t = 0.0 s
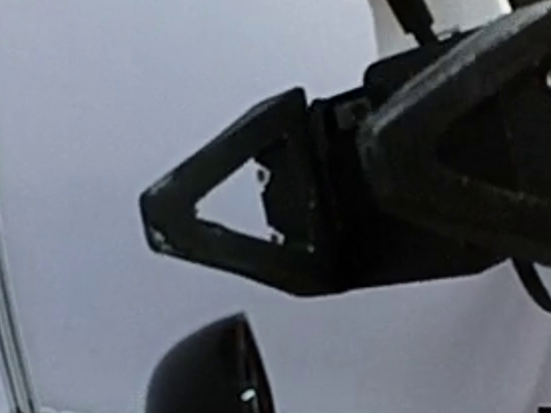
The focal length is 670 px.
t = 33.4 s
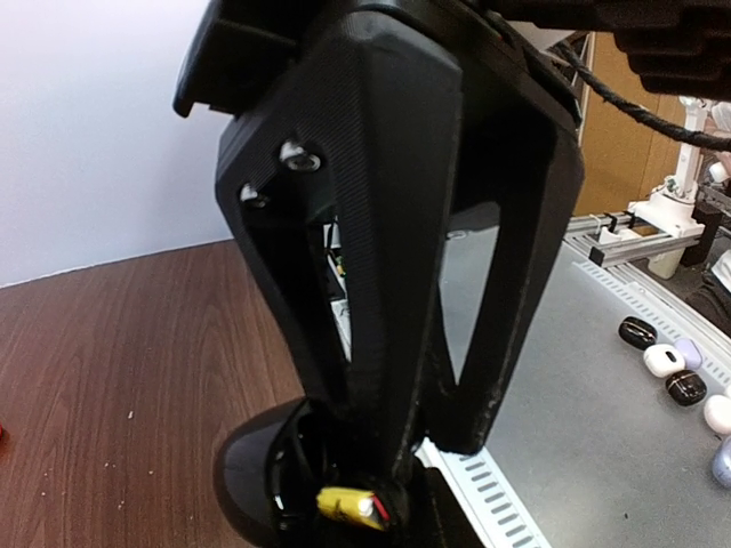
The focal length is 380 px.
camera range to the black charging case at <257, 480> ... 67 millimeters
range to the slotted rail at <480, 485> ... 273 millimeters
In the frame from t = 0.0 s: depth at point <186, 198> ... 170 millimeters
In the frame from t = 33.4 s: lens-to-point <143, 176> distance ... 582 millimeters
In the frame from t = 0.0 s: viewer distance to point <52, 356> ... 886 millimeters
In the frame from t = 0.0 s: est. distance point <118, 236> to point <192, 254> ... 670 millimeters
